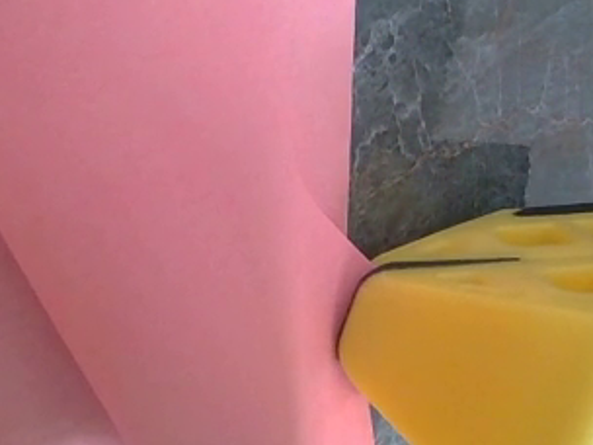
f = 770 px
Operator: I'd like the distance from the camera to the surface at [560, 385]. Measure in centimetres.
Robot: 9.3
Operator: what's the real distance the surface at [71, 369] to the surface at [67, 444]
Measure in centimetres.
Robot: 1.0
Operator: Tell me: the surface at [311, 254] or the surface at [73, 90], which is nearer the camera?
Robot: surface at [73, 90]
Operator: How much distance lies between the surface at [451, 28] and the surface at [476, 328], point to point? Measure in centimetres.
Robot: 5.1
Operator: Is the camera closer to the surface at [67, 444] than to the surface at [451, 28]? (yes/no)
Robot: Yes
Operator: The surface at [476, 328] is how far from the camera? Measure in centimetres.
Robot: 9.9
